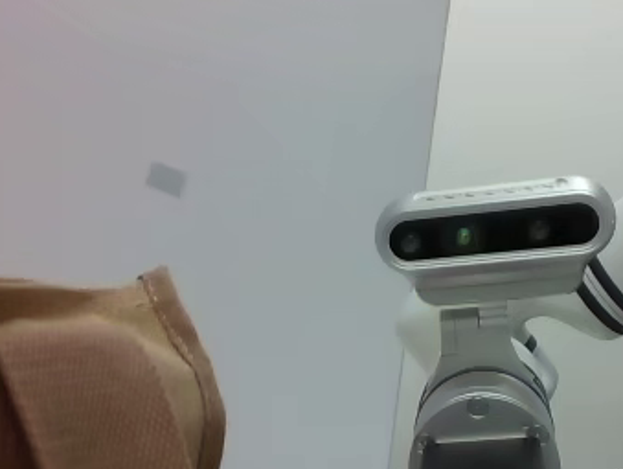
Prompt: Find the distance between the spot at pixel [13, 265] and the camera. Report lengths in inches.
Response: Approximately 35.5 in.

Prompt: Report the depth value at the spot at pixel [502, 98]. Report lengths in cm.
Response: Around 191.3 cm.

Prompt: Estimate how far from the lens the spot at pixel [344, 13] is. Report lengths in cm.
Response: Its depth is about 85.9 cm.

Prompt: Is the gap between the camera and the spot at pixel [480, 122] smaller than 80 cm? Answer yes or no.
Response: No

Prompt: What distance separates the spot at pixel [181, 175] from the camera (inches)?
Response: Its depth is about 34.6 in.

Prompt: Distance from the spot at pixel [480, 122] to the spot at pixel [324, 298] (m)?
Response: That's roughly 1.121 m.

